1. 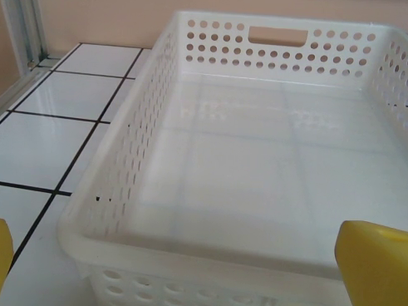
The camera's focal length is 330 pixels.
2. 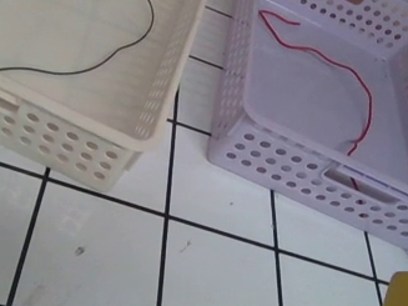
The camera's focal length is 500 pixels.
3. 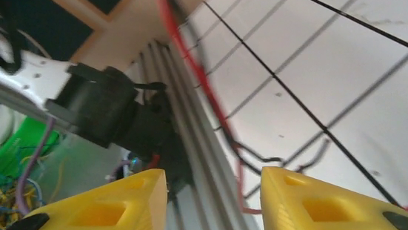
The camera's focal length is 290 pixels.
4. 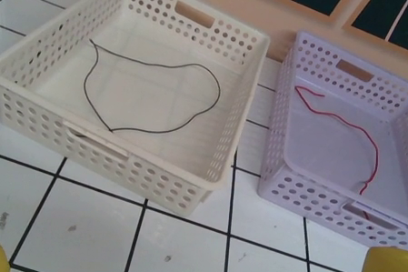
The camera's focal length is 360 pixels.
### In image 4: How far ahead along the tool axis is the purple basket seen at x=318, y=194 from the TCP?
10.6 inches.

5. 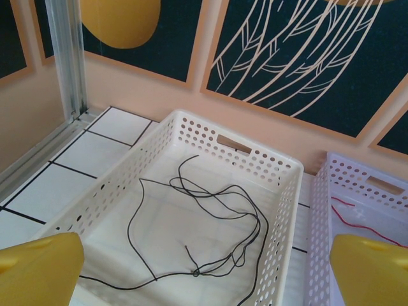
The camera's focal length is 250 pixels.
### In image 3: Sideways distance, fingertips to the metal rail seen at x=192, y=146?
Left: 0.8 inches.

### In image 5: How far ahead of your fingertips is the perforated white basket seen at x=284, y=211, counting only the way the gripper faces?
9.5 inches.

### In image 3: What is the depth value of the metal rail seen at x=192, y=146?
14.6 inches.

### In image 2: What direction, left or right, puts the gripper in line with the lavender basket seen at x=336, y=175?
Right.

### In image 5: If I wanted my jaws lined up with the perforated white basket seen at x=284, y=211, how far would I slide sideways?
Right: 4.8 inches.

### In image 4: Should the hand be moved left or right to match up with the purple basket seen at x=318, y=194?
Right.

